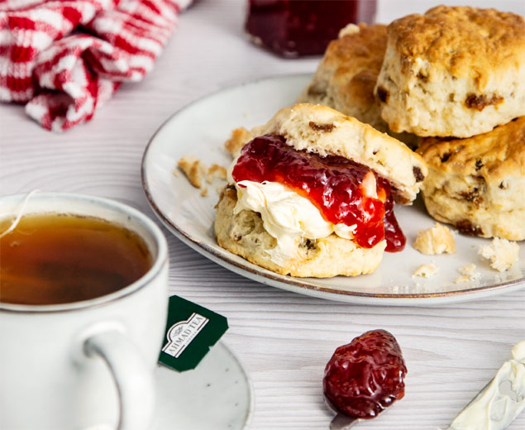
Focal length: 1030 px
The scone crumb near (435, 241) or the green tea bag tag, which one's closer? The green tea bag tag.
How far is the white saucer from where the picture was taken in mm? 358 mm.
Tell me the distance between the green tea bag tag near (189, 334) and the scone crumb near (435, 241). (Unit: mm) 131 mm.
